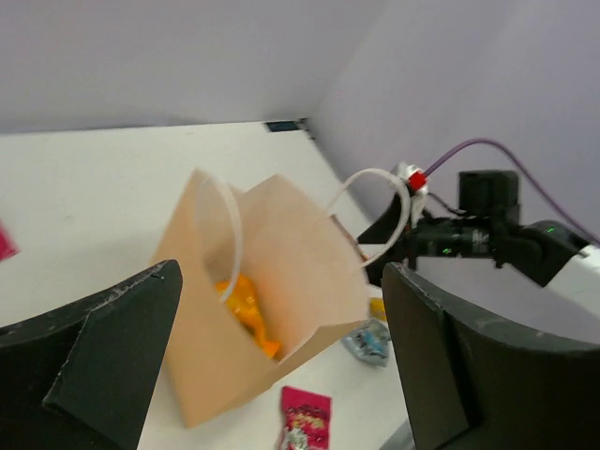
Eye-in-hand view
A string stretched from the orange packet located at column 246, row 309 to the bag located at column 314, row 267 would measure 10.8 cm.
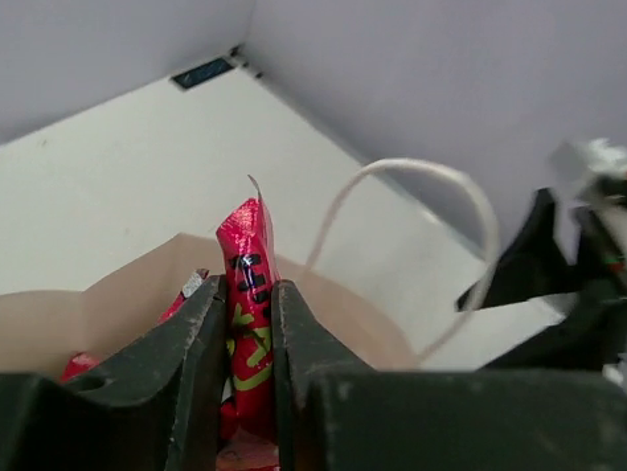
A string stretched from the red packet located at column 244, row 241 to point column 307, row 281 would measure 15.3 cm.
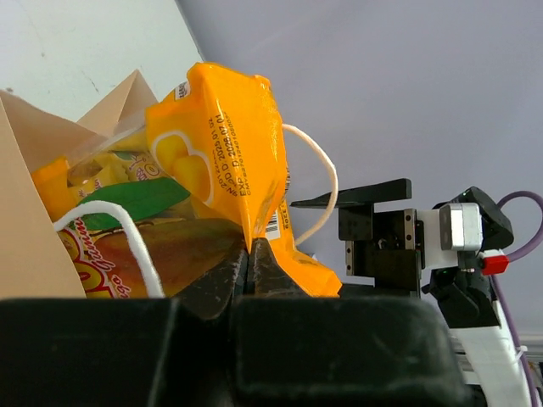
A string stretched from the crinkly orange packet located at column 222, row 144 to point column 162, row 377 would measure 10.9 cm.
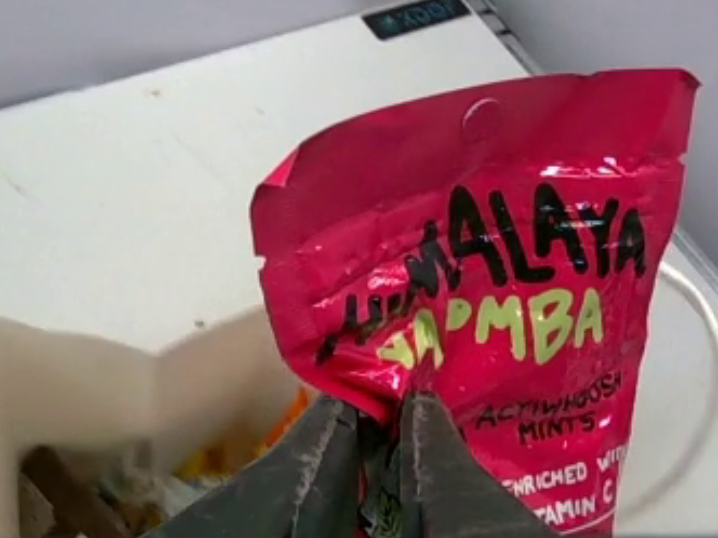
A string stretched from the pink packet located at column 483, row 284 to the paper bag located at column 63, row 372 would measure 19.5 cm.
